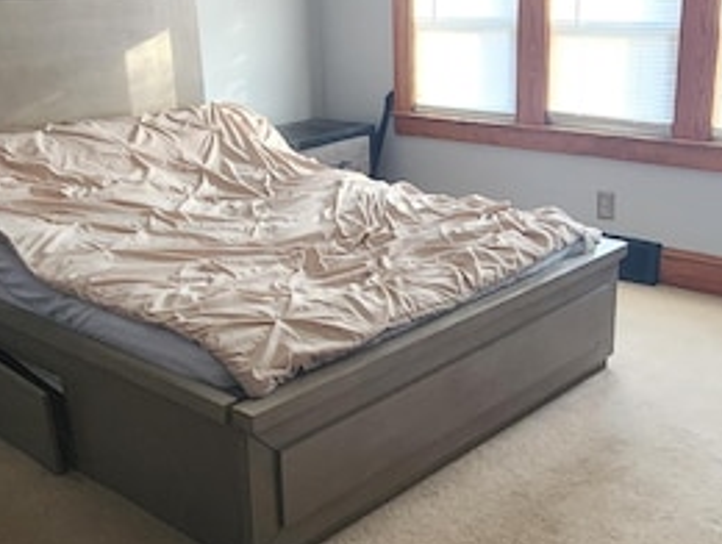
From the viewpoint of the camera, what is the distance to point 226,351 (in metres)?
2.14

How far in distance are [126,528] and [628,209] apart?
8.84 feet

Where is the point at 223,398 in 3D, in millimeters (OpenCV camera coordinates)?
(-317, 287, 2094)

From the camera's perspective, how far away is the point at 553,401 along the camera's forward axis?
3017mm

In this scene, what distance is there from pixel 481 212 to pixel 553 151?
4.37ft

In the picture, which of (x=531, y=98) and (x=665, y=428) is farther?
(x=531, y=98)

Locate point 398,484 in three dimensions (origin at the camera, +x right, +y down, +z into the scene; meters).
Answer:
(0.10, 0.58, 2.52)

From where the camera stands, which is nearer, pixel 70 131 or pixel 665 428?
pixel 665 428

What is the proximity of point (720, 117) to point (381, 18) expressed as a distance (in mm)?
1859

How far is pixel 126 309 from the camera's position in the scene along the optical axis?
7.77ft

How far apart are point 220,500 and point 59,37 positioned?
2406 mm

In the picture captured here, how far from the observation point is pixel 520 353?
2.79 meters

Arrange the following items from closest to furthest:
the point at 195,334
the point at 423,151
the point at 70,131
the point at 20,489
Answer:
the point at 195,334
the point at 20,489
the point at 70,131
the point at 423,151

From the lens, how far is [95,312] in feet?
8.03

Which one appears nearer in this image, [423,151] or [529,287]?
[529,287]

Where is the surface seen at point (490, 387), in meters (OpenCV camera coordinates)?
(0.39, 0.34, 2.71)

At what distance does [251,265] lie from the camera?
2742 mm

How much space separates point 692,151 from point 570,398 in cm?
143

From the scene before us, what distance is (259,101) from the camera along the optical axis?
4.79 metres

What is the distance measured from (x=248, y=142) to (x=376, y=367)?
73.9 inches

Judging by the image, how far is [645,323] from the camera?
12.0 ft

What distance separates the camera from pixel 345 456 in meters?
2.31

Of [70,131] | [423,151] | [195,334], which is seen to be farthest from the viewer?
[423,151]
